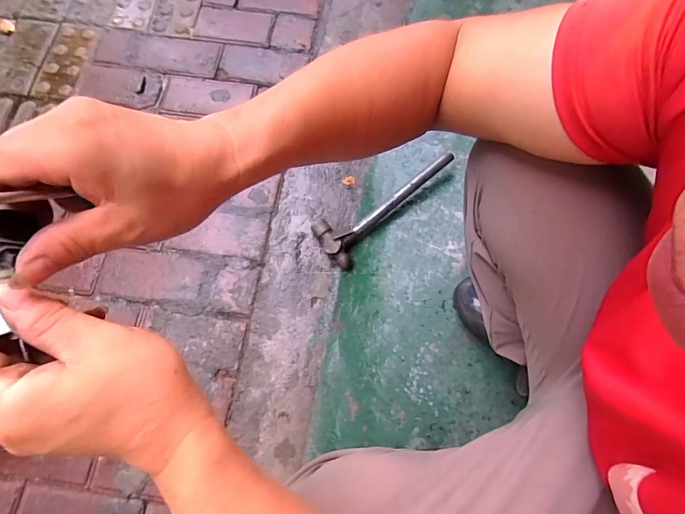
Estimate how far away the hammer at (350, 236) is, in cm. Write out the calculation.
Edges: (312, 233), (454, 159)
Real span parallel to the image plane ≈ 34.4 cm
Apparent span = sqrt((454 - 312)^2 + (233 - 159)^2) = 160 px
Focal length ≈ 380 px
Depth = focal length * real span / apparent span = 380 * 34.4 / 160 = 81.7 cm
